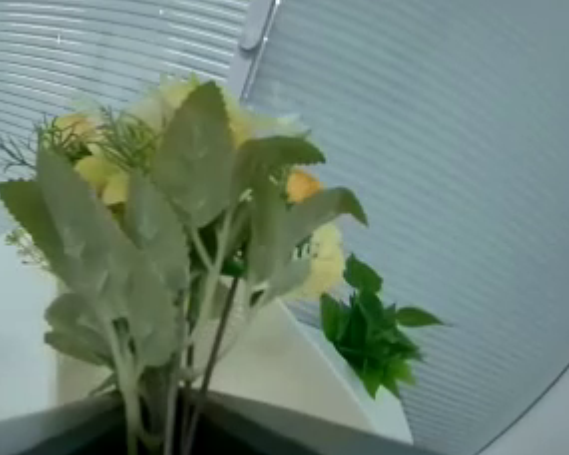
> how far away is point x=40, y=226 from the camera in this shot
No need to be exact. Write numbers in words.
Sixty-eight millimetres
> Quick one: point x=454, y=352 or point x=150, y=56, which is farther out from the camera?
Point x=454, y=352
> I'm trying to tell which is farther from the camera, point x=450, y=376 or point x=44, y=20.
Point x=450, y=376
